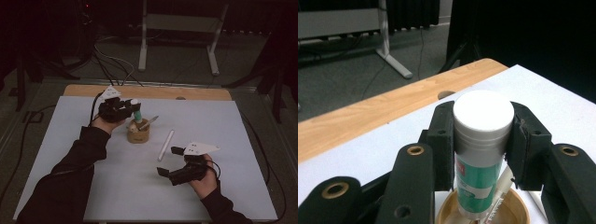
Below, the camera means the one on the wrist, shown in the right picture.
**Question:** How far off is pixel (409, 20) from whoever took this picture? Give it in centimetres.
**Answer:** 224.2 cm.

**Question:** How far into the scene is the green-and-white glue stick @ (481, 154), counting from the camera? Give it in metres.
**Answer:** 0.092 m.

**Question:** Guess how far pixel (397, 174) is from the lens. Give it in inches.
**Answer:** 2.4 in.

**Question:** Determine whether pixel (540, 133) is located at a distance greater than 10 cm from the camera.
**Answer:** No.

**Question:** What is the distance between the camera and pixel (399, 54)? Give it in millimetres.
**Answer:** 1855 mm.

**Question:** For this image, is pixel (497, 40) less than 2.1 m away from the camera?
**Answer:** Yes.

